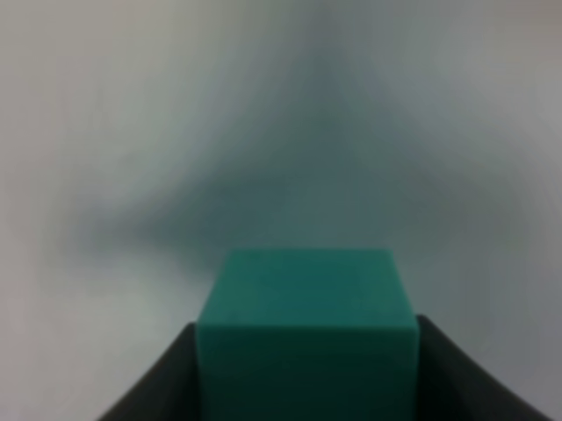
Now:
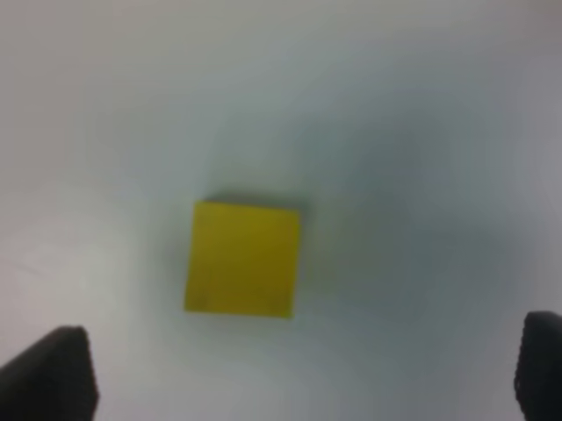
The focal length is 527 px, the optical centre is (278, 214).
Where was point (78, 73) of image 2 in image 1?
out of view
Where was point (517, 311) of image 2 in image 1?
out of view
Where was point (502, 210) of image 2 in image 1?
out of view
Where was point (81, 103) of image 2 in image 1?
out of view
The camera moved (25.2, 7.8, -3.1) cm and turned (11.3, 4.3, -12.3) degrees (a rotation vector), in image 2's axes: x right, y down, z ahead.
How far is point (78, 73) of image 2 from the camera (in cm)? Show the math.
In image 1: out of view, so can't triangulate
Estimated depth ~ 22.1 cm
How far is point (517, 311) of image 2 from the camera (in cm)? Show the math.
In image 1: out of view, so can't triangulate
Estimated depth ~ 24.1 cm
